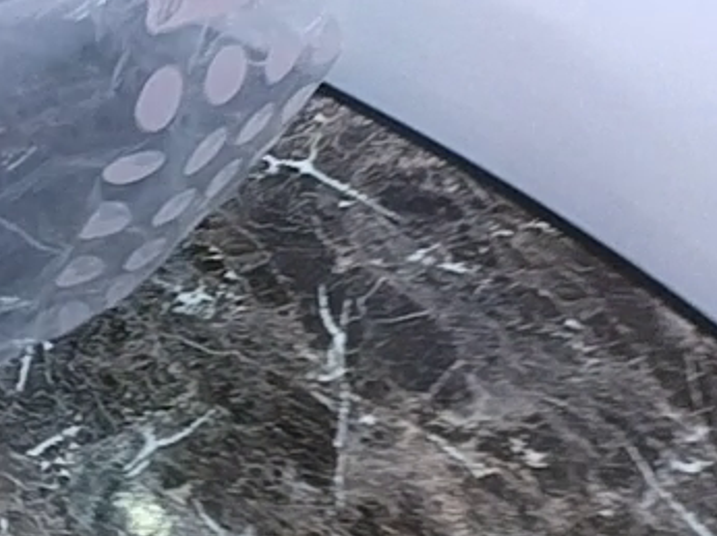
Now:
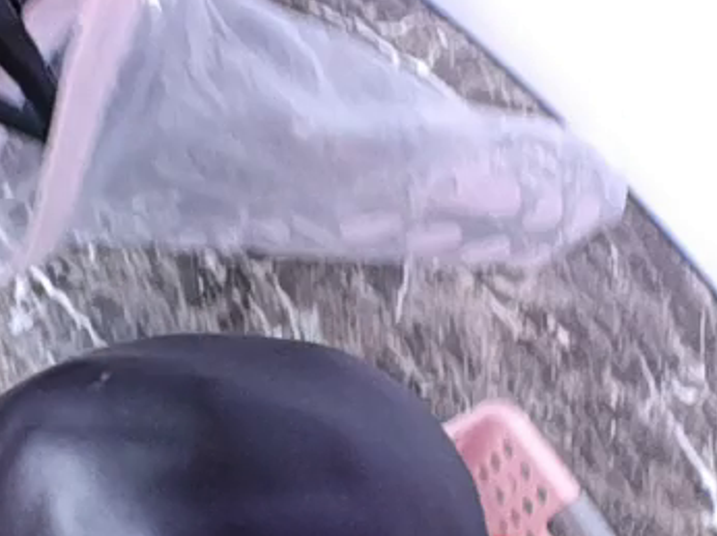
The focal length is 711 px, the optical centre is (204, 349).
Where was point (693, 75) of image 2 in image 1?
[603, 86]
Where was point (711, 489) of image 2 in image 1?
out of view
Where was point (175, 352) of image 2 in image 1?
moved
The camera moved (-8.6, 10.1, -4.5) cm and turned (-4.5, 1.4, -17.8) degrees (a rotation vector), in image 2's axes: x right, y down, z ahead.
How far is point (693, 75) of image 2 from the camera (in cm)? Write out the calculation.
Match in image 1: (603, 86)
Lens distortion: too large to triangulate
Estimated depth ≈ 45.5 cm
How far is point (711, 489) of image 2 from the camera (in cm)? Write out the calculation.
Match in image 1: out of view, so can't triangulate
Estimated depth ≈ 39.4 cm
